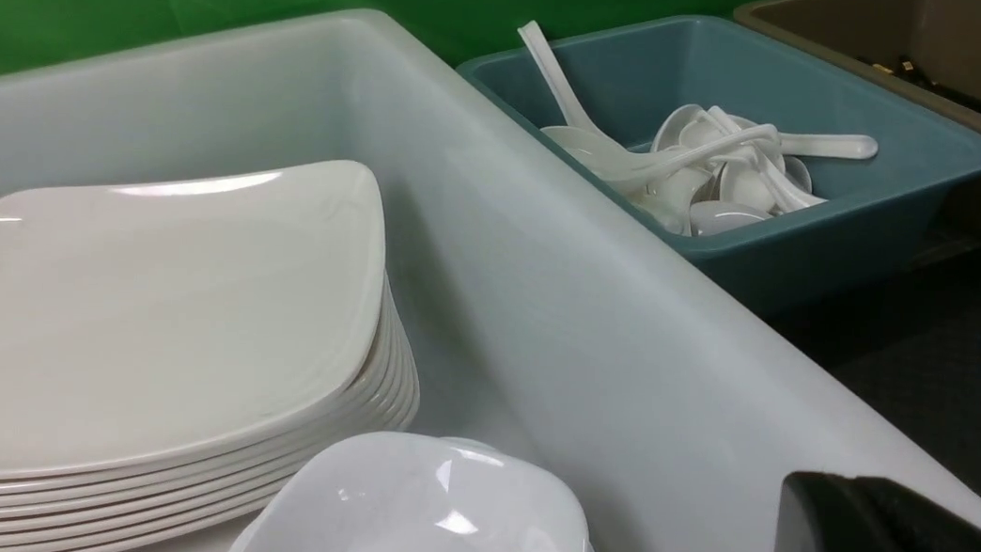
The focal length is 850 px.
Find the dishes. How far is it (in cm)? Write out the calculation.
Pixel: (412, 542)
Opposite edges: (242, 534), (588, 534)
Size in pixels = 588 - 242 = 346 px
Actual size ≈ 13.2 cm
Distance = focal length × actual size / size in pixels = 850 × 13.2 / 346 = 32.4 cm
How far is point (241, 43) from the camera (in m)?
0.53
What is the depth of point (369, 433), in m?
0.39
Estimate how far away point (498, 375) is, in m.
0.45
